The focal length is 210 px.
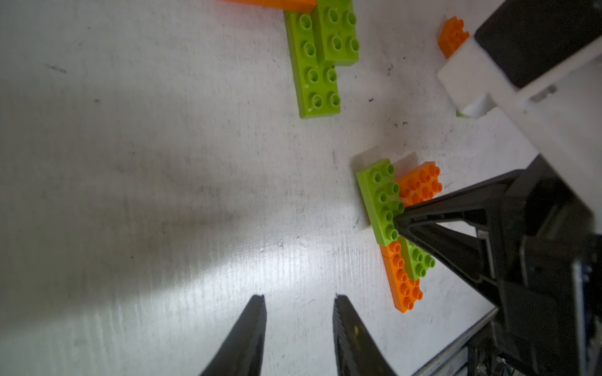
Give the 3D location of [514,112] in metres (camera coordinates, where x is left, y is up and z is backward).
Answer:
(-0.097, 0.032, -0.094)

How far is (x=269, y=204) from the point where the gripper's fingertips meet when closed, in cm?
7.0

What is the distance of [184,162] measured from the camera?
12.3 centimetres

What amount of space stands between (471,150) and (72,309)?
39.9 cm

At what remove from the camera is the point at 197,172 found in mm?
126

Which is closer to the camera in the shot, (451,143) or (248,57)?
(248,57)

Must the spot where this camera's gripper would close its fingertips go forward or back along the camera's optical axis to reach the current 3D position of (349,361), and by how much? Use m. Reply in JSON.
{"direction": "back", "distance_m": 0.026}

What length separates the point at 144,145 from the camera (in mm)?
114

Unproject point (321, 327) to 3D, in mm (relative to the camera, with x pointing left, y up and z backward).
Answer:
(-19, -112, -179)

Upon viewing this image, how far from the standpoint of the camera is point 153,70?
0.372ft

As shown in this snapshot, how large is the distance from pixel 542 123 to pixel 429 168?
0.119 meters

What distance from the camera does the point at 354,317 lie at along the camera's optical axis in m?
0.078

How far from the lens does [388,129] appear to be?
202 mm

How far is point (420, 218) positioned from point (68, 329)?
21.9cm

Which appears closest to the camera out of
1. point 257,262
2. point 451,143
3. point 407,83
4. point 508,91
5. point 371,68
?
point 508,91

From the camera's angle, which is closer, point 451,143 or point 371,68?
point 371,68

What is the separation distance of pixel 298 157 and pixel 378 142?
0.087 metres

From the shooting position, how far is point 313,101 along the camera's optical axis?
149mm

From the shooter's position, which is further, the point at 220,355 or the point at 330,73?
the point at 330,73

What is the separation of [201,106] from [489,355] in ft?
1.590

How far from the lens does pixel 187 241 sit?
0.126 meters

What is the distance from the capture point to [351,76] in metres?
0.178

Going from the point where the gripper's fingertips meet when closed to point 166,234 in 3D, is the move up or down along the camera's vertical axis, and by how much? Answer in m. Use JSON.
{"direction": "up", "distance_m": 0.025}

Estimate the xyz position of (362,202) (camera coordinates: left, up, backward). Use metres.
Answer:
(-0.058, -0.013, -0.192)

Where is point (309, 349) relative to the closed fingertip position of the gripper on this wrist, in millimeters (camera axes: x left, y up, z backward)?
(-9, -75, -79)

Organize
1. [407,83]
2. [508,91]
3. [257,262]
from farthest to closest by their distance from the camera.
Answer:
[407,83] > [257,262] > [508,91]

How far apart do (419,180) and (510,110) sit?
10.8cm
